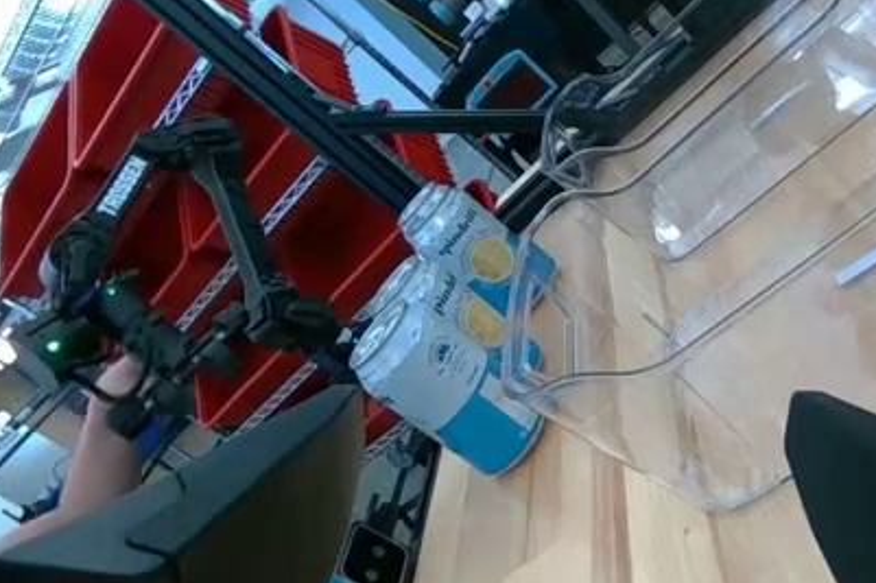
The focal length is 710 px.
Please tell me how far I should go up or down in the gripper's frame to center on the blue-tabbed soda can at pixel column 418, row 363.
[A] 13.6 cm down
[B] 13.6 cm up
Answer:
A
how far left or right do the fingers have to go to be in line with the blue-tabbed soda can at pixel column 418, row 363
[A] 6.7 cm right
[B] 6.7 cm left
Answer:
B
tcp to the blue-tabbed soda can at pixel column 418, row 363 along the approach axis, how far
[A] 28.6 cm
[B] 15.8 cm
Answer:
A
